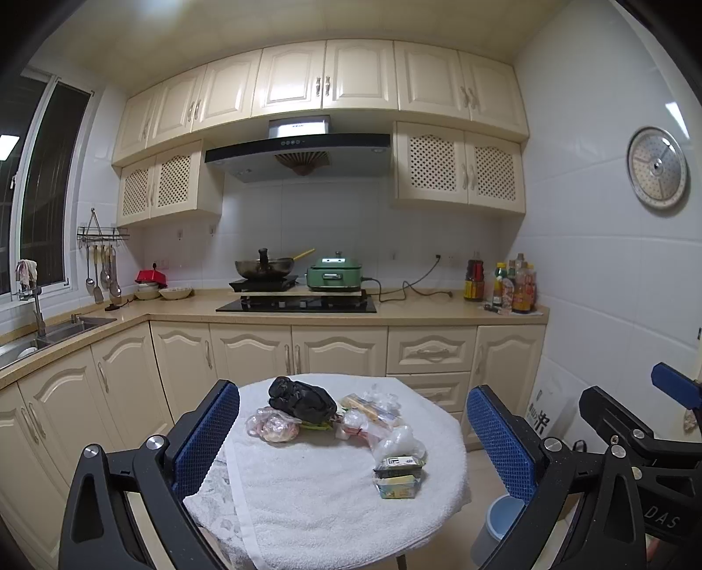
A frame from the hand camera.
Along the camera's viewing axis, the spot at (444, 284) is 1.60 meters out.
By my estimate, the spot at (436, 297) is 1.49 meters from the camera.
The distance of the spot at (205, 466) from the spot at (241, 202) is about 1.73 meters.
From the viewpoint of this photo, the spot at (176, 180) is 1.20 meters away.
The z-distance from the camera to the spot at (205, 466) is 0.07 meters.
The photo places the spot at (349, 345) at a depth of 1.11 meters.
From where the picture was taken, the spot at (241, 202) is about 1.53 meters away.
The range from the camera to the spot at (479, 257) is 1.57 meters.
